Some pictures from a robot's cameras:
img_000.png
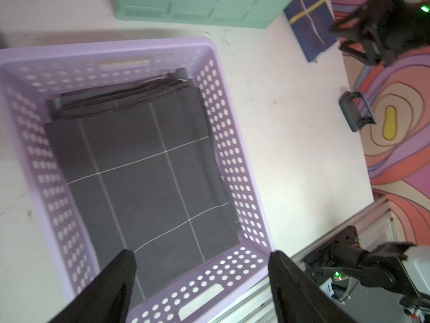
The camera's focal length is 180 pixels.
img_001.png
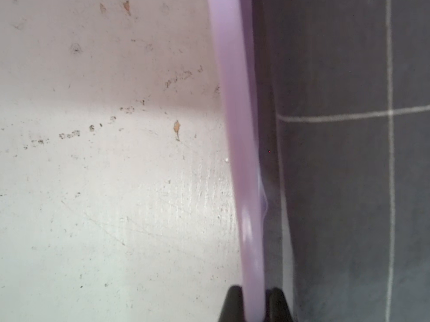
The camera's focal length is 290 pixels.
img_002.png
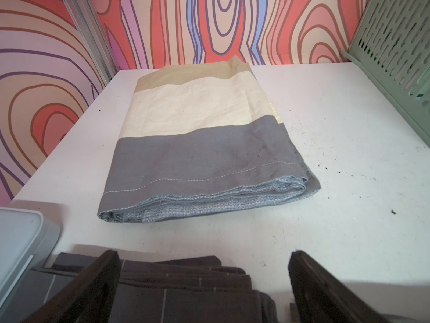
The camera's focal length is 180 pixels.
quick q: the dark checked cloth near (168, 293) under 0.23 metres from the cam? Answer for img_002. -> Yes
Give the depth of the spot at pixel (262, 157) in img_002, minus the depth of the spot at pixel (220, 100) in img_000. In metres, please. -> -0.076 metres
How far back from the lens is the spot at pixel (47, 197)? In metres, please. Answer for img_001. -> Approximately 0.190 metres
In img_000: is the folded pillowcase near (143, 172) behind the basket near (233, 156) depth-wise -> No
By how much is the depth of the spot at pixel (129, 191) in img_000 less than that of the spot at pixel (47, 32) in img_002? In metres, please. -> 0.061 metres
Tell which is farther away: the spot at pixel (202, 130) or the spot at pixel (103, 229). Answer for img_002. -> The spot at pixel (202, 130)
